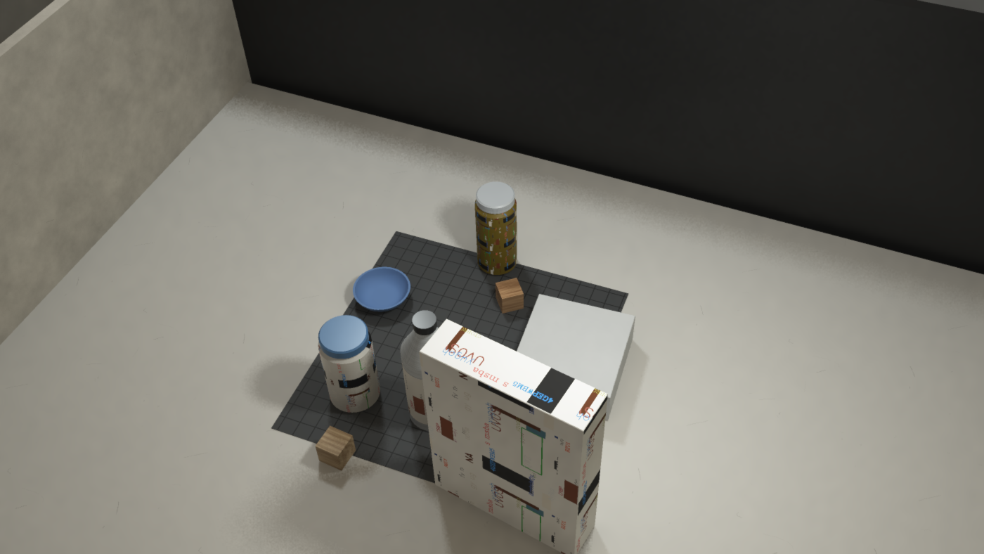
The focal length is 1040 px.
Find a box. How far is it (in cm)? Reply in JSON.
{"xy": [514, 436], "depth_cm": 115.2}
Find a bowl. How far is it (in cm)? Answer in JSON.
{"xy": [382, 289], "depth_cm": 157.6}
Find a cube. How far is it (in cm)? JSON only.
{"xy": [509, 295], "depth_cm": 152.3}
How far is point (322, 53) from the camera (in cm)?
182.8
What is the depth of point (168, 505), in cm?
133.9
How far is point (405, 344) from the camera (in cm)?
131.7
